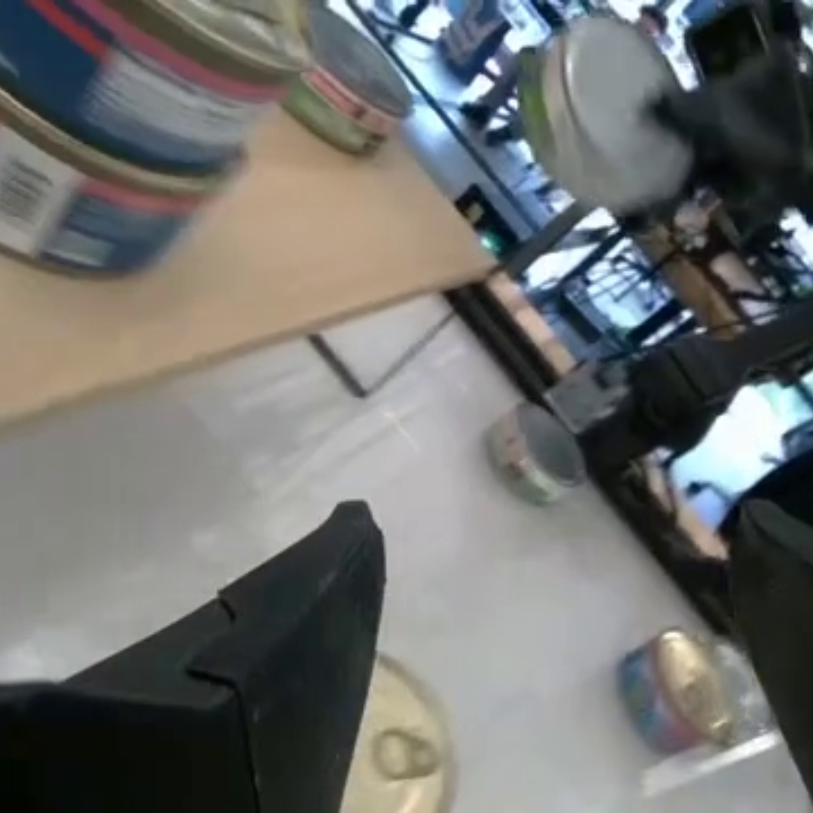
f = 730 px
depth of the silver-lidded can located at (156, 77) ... 6.5 in
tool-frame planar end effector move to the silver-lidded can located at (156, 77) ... 3.4 in to the left and 2.8 in up
